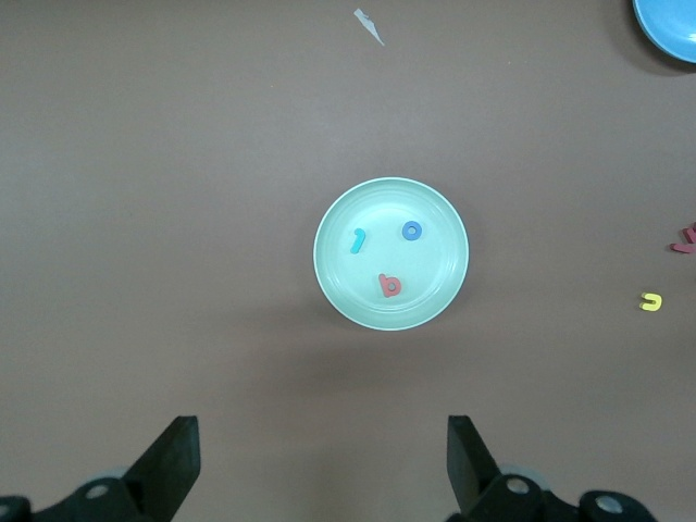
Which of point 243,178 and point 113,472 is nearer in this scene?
point 243,178

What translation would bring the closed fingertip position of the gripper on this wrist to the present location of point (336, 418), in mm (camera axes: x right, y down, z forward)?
(-11, 154, 432)

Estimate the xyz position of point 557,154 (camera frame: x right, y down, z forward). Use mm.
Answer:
(266, -143, 542)

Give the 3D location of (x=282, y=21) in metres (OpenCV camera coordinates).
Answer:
(-0.086, -0.305, 0.521)

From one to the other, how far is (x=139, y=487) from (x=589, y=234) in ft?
1.933

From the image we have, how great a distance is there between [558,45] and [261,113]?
38.3 cm

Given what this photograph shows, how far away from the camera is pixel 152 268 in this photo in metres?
0.568

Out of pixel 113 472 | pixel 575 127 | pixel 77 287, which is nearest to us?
pixel 575 127

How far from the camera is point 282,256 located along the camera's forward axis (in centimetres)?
56.4

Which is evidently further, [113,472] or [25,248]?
[113,472]

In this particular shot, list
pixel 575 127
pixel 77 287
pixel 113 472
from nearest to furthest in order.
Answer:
pixel 575 127
pixel 77 287
pixel 113 472

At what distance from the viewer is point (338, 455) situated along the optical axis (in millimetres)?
605

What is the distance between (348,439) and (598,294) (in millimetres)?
401

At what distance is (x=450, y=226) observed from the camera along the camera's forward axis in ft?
1.765

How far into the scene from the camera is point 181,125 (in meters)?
0.540

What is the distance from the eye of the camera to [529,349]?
580mm

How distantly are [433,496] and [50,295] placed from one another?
0.612 metres

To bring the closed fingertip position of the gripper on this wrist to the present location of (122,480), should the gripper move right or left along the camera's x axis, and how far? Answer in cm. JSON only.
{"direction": "left", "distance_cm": 5.2}

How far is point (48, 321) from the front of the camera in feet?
1.902

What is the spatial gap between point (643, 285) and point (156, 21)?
72.2cm

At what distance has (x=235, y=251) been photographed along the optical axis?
56.4 centimetres

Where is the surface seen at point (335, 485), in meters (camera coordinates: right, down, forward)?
(-0.023, 0.321, 0.612)

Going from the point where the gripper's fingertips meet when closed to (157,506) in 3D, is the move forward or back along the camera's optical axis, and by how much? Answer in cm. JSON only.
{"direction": "back", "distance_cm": 4.7}

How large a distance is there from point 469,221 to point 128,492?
0.509m

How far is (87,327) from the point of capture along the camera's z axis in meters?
0.581

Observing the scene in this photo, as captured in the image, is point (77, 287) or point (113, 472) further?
point (113, 472)

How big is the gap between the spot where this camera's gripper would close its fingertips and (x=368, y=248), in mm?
400
